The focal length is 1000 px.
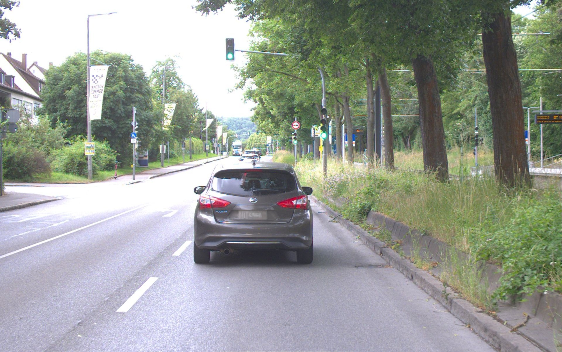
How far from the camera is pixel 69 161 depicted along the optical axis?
68.6m

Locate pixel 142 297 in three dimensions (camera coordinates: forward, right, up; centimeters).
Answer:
(1132, -154, -139)

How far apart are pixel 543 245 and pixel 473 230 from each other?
323 centimetres

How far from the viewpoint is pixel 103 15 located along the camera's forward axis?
218ft

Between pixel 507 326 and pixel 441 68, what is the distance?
61.0 ft

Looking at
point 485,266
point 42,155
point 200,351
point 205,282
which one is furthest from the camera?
point 42,155

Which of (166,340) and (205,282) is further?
(205,282)

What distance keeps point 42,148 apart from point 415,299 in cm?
5189

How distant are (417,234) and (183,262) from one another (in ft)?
12.5

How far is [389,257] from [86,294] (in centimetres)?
621

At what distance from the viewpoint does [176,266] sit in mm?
14721

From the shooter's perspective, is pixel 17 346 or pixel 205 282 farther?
pixel 205 282

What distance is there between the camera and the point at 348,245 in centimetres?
1852

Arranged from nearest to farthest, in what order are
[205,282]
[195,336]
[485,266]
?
1. [195,336]
2. [485,266]
3. [205,282]

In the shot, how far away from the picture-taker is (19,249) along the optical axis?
1754cm

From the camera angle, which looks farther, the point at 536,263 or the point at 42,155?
the point at 42,155

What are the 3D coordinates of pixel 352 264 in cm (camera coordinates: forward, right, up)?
(1511, 111, -138)

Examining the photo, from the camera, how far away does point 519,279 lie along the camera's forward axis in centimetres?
898

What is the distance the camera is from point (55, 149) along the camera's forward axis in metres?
72.7

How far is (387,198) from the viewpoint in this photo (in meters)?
21.5

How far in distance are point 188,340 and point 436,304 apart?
10.8 ft

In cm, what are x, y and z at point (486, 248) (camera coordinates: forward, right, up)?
(1080, 224, -81)

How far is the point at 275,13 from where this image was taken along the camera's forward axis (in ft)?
86.1
